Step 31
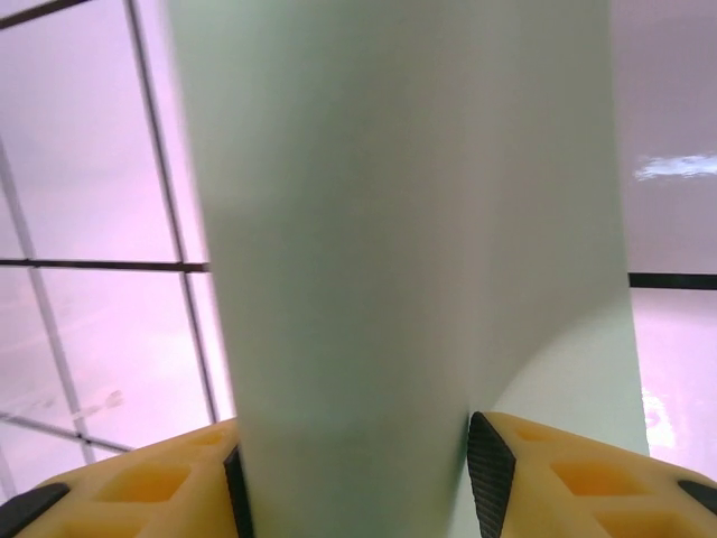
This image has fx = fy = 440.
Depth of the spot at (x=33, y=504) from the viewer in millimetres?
Approximately 60 millimetres
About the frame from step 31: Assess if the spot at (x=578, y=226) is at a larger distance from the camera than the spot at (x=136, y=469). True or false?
True
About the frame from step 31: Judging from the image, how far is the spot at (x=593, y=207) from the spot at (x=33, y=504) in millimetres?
Approximately 107 millimetres
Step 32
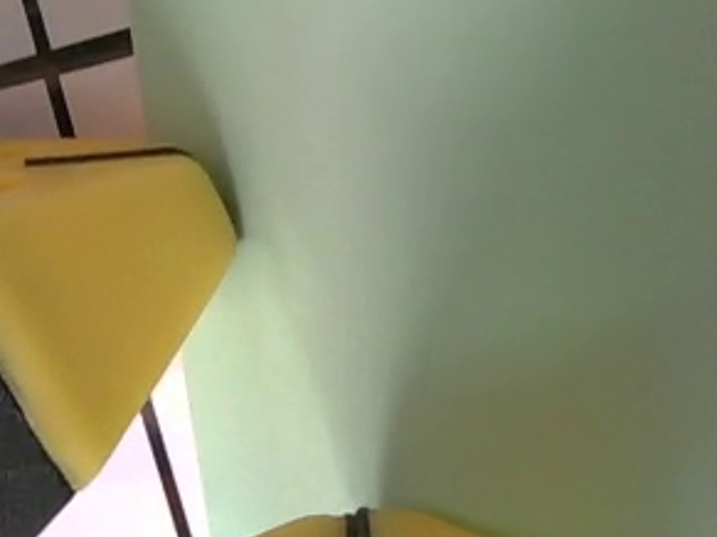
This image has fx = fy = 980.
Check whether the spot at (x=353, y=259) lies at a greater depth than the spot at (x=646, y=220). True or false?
True
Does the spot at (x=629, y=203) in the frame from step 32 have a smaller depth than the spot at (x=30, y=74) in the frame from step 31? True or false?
True
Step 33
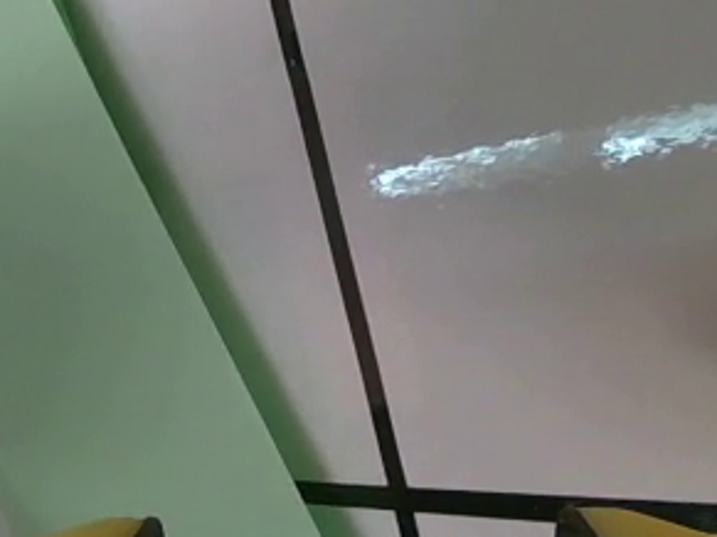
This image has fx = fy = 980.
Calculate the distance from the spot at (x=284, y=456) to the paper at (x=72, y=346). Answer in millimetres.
Approximately 61 millimetres
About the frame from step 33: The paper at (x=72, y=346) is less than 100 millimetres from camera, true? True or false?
False
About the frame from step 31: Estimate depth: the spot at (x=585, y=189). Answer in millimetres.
Approximately 90 millimetres
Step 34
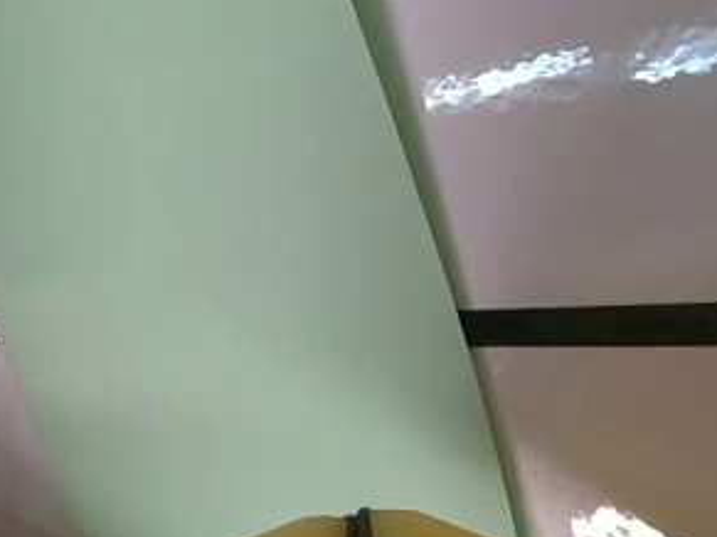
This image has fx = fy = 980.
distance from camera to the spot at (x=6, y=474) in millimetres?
Approximately 186 millimetres
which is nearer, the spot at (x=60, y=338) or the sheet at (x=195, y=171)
The sheet at (x=195, y=171)
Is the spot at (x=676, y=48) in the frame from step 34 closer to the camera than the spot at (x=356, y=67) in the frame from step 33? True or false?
True
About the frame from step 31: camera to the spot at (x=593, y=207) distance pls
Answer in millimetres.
Approximately 90 millimetres
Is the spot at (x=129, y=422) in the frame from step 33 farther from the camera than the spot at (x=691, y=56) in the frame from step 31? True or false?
True
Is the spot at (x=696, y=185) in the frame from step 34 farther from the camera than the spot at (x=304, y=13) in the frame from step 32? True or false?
False
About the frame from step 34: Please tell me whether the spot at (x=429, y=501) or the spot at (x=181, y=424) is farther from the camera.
The spot at (x=181, y=424)
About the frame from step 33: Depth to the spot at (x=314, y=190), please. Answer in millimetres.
Approximately 150 millimetres
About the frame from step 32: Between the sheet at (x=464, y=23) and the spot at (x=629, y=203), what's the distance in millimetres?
Approximately 24 millimetres
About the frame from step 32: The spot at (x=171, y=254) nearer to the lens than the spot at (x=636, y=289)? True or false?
False
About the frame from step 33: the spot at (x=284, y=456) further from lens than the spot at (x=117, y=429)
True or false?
False
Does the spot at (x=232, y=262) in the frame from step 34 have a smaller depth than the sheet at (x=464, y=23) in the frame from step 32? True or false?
False
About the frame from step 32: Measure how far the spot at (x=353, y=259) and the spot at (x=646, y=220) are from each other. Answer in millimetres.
Approximately 36 millimetres
